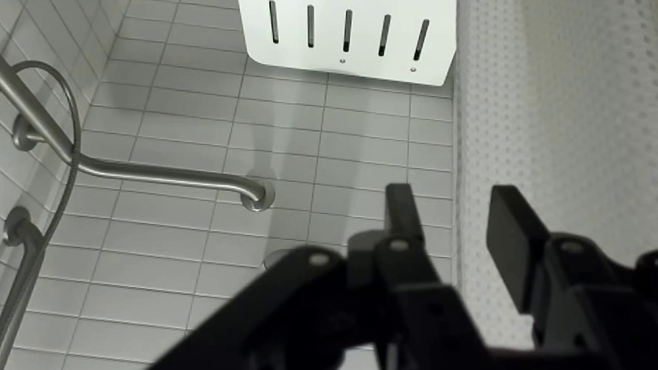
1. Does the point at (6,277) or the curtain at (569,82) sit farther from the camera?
point at (6,277)
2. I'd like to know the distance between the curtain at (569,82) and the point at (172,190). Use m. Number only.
1.12
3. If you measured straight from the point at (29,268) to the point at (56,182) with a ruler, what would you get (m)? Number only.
0.23
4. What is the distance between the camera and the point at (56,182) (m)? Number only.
1.25
